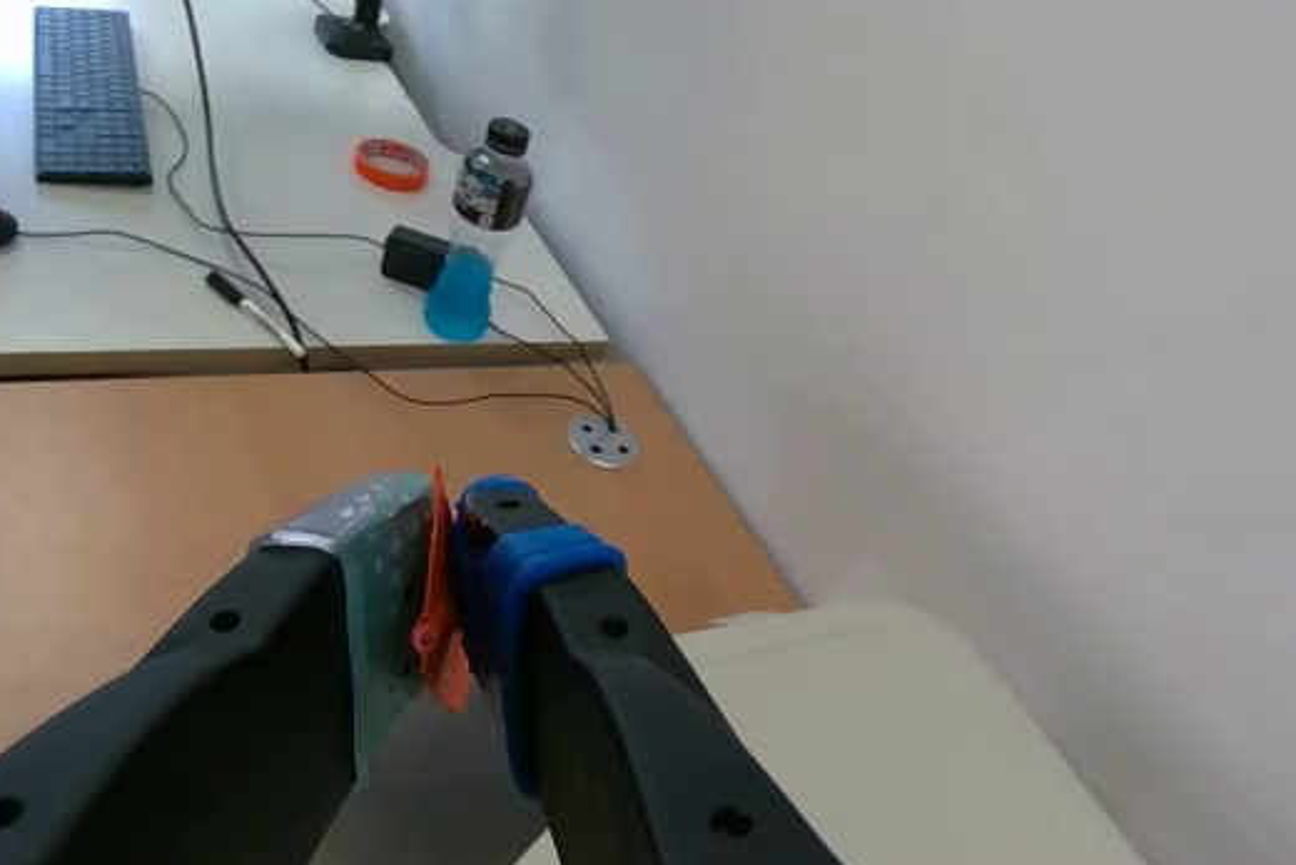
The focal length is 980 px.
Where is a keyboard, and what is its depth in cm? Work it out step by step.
Pixel: (95, 95)
Opposite edges: (36, 98), (141, 95)
Apparent size = √((141 − 36)² + (98 − 95)²) = 105 px
Actual size ≈ 10.9 cm
Distance = focal length × actual size ÷ apparent size = 980 × 10.9 ÷ 105 = 101.7 cm
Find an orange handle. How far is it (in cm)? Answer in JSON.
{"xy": [439, 599], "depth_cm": 12.5}
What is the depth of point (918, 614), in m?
0.58
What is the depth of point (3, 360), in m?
0.80
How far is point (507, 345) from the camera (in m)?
1.01
